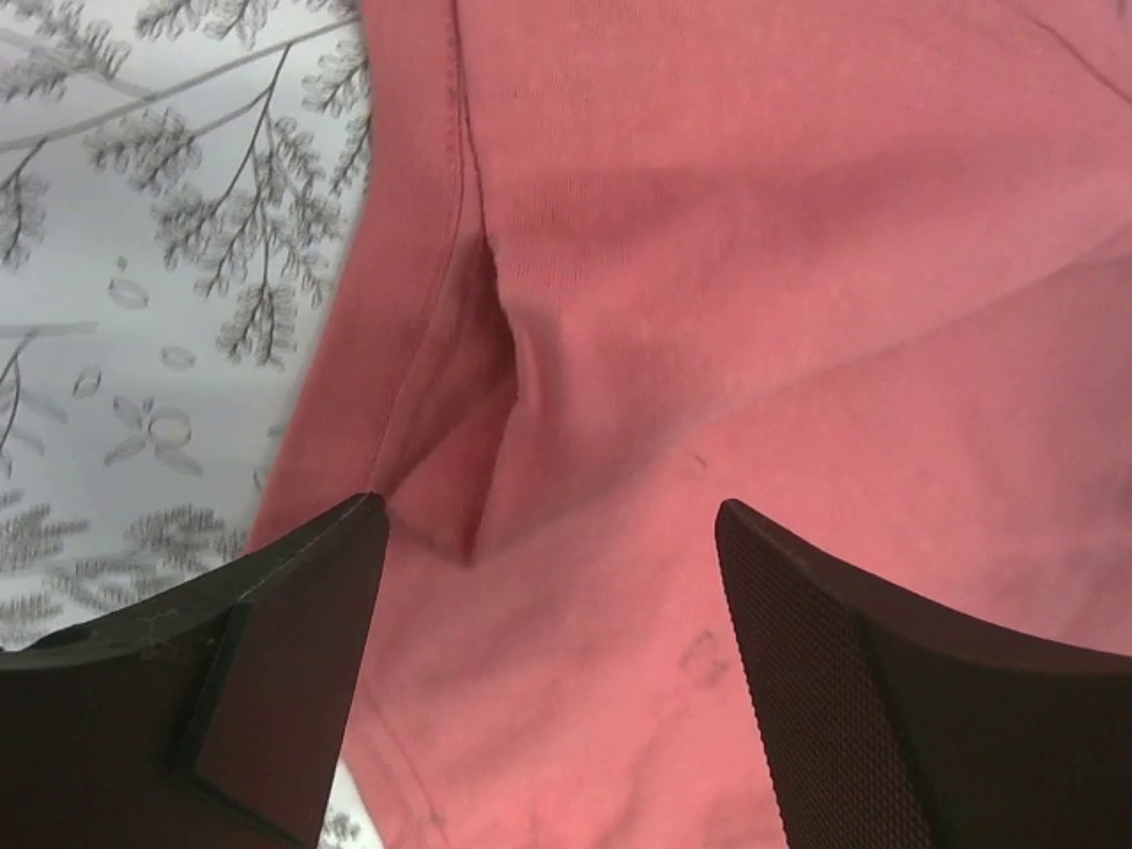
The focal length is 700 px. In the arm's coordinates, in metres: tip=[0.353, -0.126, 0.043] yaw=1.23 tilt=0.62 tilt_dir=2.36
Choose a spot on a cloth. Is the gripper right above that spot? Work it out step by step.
Cloth: pixel (186, 142)
Where the gripper would land: (538, 504)
Offset right in the image ≈ -0.065 m
Offset up in the image ≈ 0.075 m
Image right, in the arm's axes = (cos(yaw), sin(yaw)) = (cos(1.23), sin(1.23)) = (0.334, 0.942)
Image up, in the arm's axes = (-sin(yaw), cos(yaw)) = (-0.942, 0.334)
Move = offset right × image right + offset up × image up = -0.065 × (0.334, 0.942) + 0.075 × (-0.942, 0.334) = (-0.092, -0.036) m
Target = tip + move = (0.353, -0.126) + (-0.092, -0.036) = (0.261, -0.162) m
Distance to move = √((-0.092)² + (-0.036)²) = 0.099 m
Lined up (within 0.02 m)? 0.099 ≥ 0.02, so no
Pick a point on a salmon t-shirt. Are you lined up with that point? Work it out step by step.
Salmon t-shirt: pixel (787, 257)
Where the gripper would land: (538, 504)
Offset right in the image ≈ 0.055 m
Offset up in the image ≈ 0.052 m
Image right, in the arm's axes = (cos(yaw), sin(yaw)) = (cos(1.23), sin(1.23)) = (0.334, 0.942)
Image up, in the arm's axes = (-sin(yaw), cos(yaw)) = (-0.942, 0.334)
Move = offset right × image right + offset up × image up = 0.055 × (0.334, 0.942) + 0.052 × (-0.942, 0.334) = (-0.031, 0.069) m
Target = tip + move = (0.353, -0.126) + (-0.031, 0.069) = (0.322, -0.057) m
Distance to move = √((-0.031)² + 0.069²) = 0.076 m
Lined up (within 0.02 m)? 0.076 ≥ 0.02, so no
